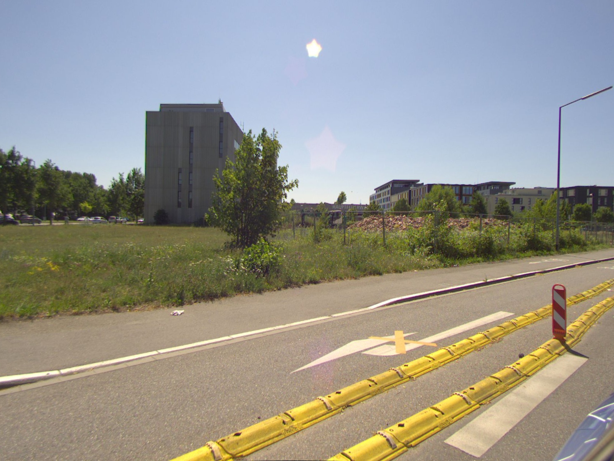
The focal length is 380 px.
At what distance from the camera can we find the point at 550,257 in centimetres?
1893

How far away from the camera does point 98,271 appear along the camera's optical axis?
9161 millimetres

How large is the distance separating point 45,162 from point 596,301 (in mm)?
70773

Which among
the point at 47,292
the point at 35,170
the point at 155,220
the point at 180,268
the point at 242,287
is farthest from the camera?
the point at 155,220

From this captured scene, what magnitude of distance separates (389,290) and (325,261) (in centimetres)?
301

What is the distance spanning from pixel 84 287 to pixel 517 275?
11.8m

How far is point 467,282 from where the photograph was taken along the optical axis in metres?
10.1

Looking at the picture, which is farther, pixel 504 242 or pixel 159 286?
pixel 504 242

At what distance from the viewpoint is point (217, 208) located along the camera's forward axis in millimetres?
16379

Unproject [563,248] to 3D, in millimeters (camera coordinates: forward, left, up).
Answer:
(23602, -15527, -1038)

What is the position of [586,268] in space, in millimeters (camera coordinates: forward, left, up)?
(15414, -10997, -1423)

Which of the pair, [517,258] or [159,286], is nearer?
[159,286]

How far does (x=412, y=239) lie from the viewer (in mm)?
15344

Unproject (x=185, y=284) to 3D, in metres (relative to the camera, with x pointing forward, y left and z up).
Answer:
(7.17, 2.31, -0.99)

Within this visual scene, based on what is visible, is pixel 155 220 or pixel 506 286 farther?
pixel 155 220

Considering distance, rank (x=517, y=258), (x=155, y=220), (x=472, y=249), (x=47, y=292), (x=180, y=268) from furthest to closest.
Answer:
(x=155, y=220) → (x=517, y=258) → (x=472, y=249) → (x=180, y=268) → (x=47, y=292)

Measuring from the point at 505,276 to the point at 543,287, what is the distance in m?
1.44

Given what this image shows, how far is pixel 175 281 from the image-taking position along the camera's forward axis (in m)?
7.61

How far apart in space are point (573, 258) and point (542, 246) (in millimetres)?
2774

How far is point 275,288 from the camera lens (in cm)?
835

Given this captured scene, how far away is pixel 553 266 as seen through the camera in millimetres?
14792

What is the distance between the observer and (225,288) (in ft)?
25.0

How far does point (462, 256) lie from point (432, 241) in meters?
1.68
